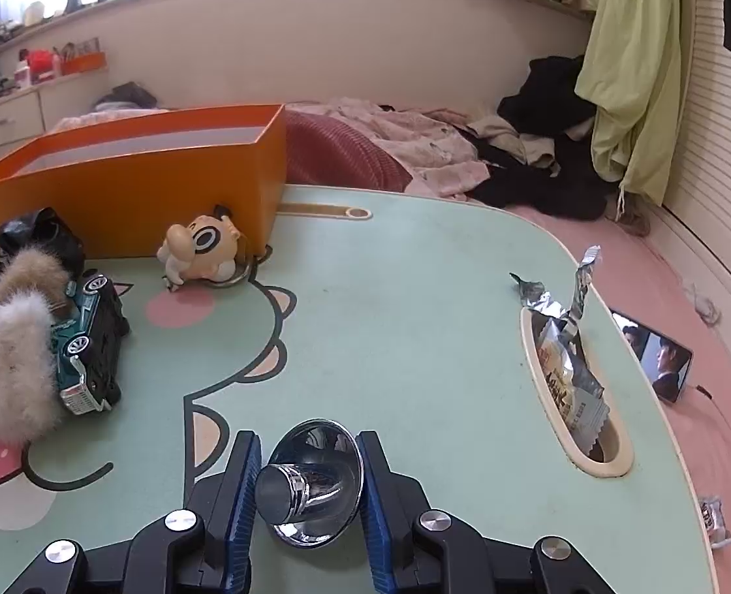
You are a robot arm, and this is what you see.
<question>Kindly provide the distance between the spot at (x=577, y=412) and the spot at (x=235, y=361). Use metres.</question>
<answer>Roughly 0.143 m in a straight line.</answer>
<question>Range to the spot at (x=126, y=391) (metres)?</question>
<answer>The camera is 0.136 m from the spot at (x=126, y=391).</answer>
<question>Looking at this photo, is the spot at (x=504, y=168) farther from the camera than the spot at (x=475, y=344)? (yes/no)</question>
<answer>yes</answer>
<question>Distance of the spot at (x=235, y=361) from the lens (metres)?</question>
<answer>Roughly 0.158 m from the viewpoint.</answer>
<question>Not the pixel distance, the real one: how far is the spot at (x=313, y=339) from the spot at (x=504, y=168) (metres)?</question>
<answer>Roughly 0.980 m.</answer>
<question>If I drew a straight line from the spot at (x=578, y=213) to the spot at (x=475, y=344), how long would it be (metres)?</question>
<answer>My estimate is 0.874 m.</answer>
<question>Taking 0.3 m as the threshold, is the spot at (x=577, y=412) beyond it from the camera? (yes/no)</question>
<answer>no</answer>
